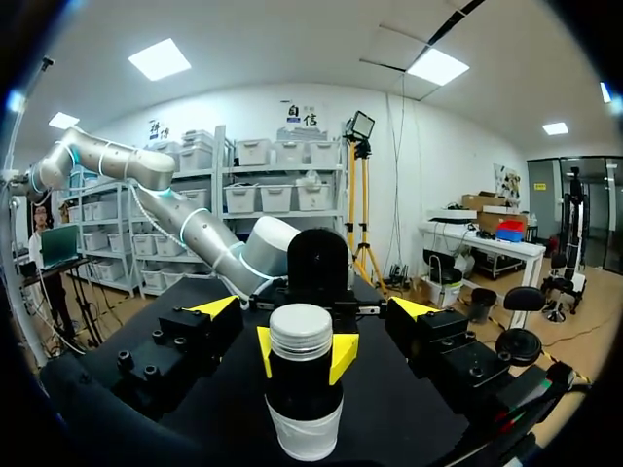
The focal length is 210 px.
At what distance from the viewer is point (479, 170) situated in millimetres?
2484

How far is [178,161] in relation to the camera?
1613 millimetres

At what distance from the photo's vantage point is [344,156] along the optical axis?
6.051 feet

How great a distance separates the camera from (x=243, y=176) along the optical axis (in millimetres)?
2130

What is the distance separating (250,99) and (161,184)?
2265 millimetres

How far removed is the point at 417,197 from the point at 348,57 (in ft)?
6.21

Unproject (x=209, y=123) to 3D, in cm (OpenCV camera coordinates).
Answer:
(-131.5, -134.5, 201.8)

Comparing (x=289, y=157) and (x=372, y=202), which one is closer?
(x=289, y=157)

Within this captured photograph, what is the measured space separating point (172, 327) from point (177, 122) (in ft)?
9.74

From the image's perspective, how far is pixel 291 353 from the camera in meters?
0.10

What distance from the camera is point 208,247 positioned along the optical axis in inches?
14.84

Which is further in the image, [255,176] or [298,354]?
[255,176]

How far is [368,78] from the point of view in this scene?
6.301ft

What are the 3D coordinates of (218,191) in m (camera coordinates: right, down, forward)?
(-0.857, -0.359, 1.626)

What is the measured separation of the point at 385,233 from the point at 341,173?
101.1 cm

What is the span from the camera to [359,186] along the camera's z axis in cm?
224.1
